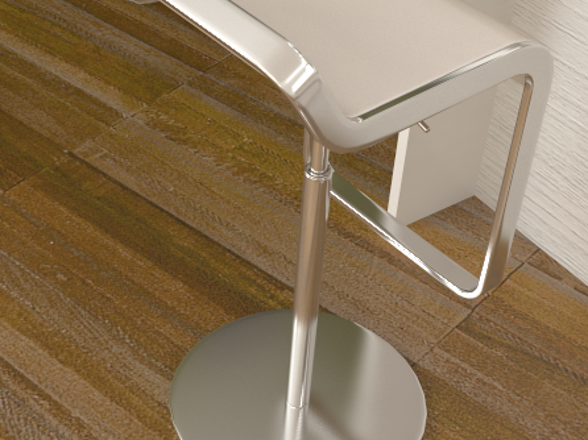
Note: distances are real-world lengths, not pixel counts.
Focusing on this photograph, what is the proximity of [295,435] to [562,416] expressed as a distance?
442 millimetres

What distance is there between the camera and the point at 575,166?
2.10 metres

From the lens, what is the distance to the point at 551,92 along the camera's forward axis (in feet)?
6.85

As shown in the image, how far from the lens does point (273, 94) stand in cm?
260

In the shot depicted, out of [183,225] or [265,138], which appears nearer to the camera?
[183,225]

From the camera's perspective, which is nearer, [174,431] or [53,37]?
[174,431]

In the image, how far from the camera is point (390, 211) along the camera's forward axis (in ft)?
7.39

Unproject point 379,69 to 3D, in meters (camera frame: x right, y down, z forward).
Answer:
(0.09, -0.17, 1.34)

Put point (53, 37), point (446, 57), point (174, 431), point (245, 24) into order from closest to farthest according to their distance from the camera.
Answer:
point (245, 24) < point (446, 57) < point (174, 431) < point (53, 37)

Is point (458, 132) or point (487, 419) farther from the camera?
point (458, 132)

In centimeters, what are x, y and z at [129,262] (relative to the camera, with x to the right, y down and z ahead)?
(-31, 8, 216)

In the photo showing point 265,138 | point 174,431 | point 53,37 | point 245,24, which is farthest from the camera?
point 53,37

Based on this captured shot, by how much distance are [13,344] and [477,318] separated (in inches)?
32.2

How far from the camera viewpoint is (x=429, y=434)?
1891 millimetres

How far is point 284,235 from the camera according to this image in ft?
7.35

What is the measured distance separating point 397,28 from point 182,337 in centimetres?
81

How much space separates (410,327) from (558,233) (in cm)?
35

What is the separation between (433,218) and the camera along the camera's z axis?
2304 mm

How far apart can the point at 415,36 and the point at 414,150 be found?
77cm

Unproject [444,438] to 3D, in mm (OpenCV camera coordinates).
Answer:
(242, 351, 1887)

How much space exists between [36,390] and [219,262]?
0.44 metres

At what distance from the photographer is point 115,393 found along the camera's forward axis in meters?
1.91

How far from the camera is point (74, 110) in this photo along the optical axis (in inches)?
99.0
